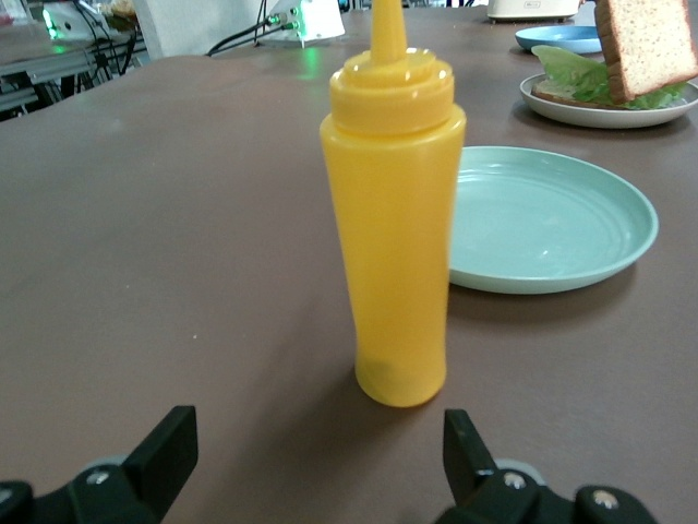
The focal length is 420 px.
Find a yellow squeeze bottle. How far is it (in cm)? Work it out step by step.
Position in the image: (395, 218)
Endpoints: (332, 198), (453, 208)
Size in pixels = √((453 − 332)² + (208 − 198)²) = 121 px
Physical size ≈ 4.2 cm
Depth = focal length × physical size ÷ size in pixels = 420 × 4.2 ÷ 121 = 14.6 cm
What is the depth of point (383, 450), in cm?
18.4
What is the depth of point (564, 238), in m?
0.291
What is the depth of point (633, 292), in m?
0.252
